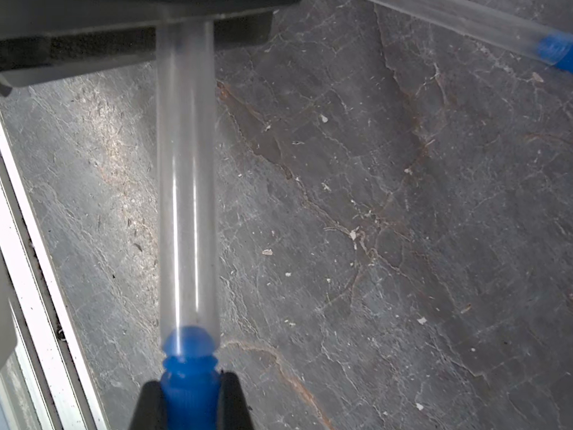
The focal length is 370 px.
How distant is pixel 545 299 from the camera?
27.2 cm

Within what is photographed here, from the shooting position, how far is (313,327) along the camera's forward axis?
0.27m

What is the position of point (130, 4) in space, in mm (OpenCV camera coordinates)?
(-32, -41, 71)

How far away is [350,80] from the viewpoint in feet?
0.82

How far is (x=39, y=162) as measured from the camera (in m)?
0.24

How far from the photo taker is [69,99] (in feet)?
0.79

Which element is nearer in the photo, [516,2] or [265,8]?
[265,8]

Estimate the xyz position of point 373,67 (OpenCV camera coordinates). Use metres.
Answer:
(0.049, -0.084, 0.249)

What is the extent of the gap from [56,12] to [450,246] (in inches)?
9.85

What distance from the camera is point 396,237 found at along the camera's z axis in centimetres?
26.3

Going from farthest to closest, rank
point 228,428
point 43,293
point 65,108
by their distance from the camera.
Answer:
point 43,293
point 65,108
point 228,428

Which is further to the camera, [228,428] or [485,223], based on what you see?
[485,223]

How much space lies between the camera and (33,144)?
0.796ft

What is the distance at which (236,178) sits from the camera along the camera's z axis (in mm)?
253

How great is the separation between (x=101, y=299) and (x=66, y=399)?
0.09 m

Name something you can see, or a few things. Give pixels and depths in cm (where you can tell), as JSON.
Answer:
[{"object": "worktop", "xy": [466, 278], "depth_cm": 26.8}, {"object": "clear test tube", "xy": [187, 175]}, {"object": "blue stopper", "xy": [190, 415], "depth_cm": 8.2}]

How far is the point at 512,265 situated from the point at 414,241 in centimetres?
5.4

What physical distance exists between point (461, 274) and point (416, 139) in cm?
8.2
